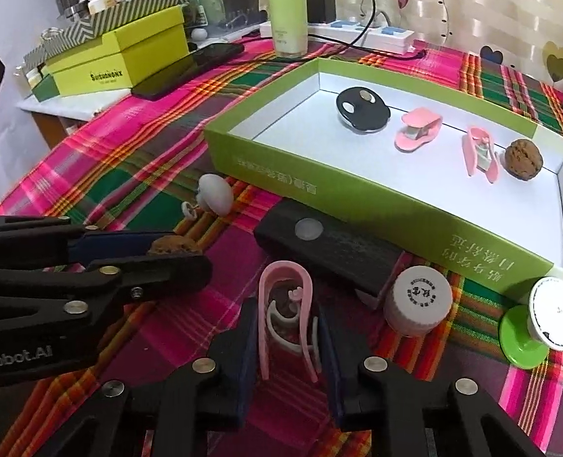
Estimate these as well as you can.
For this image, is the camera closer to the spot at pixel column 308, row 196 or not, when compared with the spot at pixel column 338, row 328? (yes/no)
no
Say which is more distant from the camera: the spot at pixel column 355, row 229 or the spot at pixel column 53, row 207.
the spot at pixel column 53, row 207
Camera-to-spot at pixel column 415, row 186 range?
175mm
